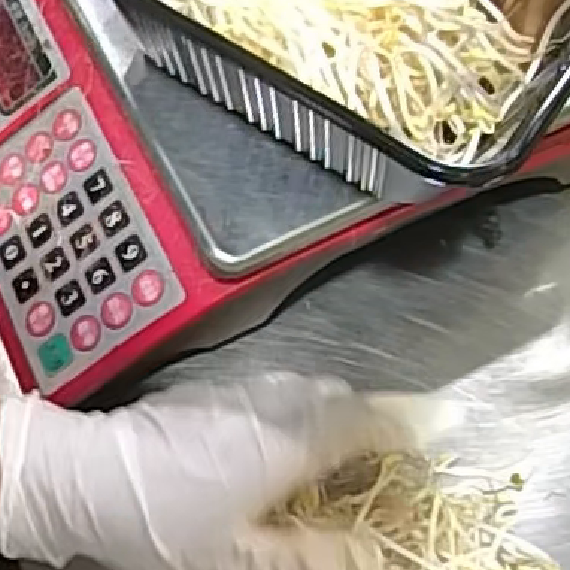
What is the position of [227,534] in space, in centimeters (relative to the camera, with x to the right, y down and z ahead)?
(-1.9, 8.3, 29.6)

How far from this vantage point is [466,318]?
43.4 cm

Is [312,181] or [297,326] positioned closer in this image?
[312,181]

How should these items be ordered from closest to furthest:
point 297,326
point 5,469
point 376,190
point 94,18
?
point 5,469 → point 376,190 → point 94,18 → point 297,326

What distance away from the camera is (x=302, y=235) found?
1.095ft

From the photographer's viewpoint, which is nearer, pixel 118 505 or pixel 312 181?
pixel 118 505

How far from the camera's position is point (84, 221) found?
378 millimetres

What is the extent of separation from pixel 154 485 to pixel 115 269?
108 millimetres

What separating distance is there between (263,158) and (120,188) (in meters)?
0.070

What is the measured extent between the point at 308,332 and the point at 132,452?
0.480ft

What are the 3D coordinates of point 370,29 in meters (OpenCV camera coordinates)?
(0.031, -0.092, 0.314)

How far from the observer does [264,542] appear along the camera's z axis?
0.997 ft

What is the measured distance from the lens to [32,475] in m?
0.289

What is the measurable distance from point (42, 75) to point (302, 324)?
17.1 centimetres

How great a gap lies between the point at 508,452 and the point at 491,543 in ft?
0.140

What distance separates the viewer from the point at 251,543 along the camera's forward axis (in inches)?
11.86

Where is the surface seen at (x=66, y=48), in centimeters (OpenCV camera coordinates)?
(-10.1, -11.0, 39.6)

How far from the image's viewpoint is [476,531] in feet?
1.250

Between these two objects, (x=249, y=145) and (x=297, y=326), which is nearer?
(x=249, y=145)

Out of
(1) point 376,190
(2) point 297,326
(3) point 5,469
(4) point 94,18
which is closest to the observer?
(3) point 5,469

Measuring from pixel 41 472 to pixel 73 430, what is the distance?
2.2 centimetres

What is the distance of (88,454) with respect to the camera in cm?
29.7

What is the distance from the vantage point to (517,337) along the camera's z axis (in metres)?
0.428
